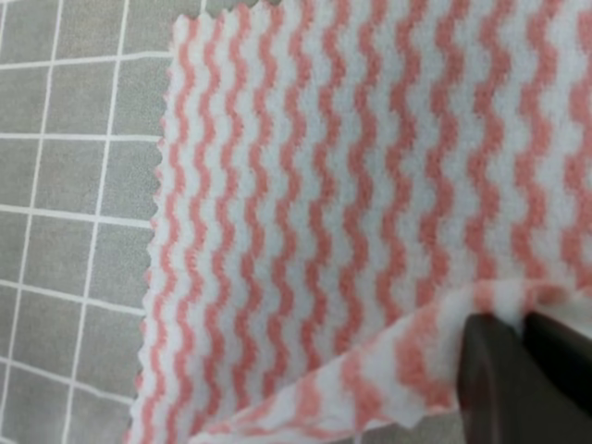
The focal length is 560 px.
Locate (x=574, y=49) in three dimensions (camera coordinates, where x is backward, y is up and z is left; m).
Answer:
(-0.175, 0.058, -0.089)

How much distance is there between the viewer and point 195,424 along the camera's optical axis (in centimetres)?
23.0

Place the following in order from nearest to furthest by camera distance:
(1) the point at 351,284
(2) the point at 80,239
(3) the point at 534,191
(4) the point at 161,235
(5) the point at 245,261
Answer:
(3) the point at 534,191 → (1) the point at 351,284 → (5) the point at 245,261 → (4) the point at 161,235 → (2) the point at 80,239

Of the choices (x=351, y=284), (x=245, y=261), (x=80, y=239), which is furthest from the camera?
(x=80, y=239)

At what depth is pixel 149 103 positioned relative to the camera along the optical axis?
260 mm

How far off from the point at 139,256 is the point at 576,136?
18.0 cm

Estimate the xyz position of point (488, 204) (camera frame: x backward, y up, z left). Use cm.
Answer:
(-18.3, 1.1, -6.5)

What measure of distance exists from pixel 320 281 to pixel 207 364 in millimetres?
61

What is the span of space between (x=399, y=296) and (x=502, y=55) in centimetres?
8.6

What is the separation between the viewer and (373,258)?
200 mm

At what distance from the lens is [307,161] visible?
0.708 feet

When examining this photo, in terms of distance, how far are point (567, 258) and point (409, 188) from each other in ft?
0.18

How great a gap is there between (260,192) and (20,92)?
0.17 metres

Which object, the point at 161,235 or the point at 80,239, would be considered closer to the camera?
the point at 161,235

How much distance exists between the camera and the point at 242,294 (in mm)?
225

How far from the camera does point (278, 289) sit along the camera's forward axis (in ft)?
0.71

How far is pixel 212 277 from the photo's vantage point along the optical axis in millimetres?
233

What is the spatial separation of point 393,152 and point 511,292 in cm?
9.5

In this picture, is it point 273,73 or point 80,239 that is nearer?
point 273,73

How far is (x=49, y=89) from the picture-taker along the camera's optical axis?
0.969 feet

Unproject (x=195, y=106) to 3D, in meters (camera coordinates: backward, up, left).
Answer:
(-0.245, 0.057, 0.039)

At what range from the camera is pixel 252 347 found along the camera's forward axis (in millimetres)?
220

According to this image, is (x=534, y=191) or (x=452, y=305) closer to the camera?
(x=452, y=305)
